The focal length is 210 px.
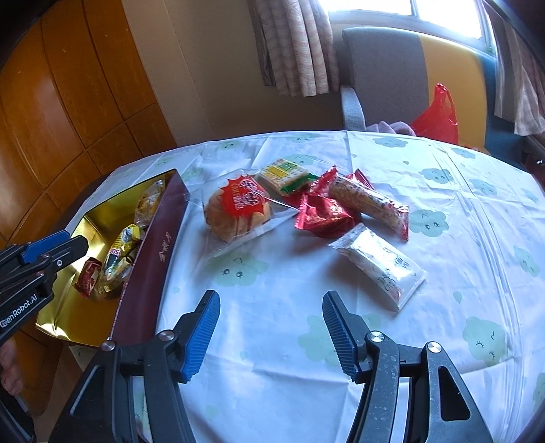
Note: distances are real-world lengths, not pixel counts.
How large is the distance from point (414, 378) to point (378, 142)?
396 mm

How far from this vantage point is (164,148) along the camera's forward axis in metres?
1.583

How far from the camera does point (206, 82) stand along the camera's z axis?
48.27 inches

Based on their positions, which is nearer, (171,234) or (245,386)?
(245,386)

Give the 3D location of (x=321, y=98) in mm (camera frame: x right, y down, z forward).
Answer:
(294, -757, 1110)

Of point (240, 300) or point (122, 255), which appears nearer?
point (240, 300)

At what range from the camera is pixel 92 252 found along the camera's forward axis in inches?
11.96

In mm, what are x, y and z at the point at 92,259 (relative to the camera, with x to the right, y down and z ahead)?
(-278, 52, 235)

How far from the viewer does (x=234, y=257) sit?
0.224 m

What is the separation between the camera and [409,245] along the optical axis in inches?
7.43

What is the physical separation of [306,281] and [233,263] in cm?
7.9

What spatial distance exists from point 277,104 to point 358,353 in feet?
4.663

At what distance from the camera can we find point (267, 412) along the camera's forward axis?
0.106 metres

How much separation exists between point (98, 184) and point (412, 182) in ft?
3.382

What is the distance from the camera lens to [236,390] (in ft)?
0.400

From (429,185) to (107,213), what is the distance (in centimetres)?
57.7

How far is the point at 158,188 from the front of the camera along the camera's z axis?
29.5cm

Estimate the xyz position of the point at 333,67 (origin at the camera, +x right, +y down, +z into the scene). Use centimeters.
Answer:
(31.3, -79.8, 84.5)

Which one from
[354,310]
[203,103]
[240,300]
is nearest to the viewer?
[354,310]

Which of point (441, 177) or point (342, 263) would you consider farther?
point (441, 177)

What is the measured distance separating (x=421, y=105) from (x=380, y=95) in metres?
0.211

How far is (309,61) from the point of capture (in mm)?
763

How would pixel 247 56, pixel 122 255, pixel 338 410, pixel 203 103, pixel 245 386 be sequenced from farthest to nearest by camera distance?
pixel 203 103 → pixel 247 56 → pixel 122 255 → pixel 245 386 → pixel 338 410
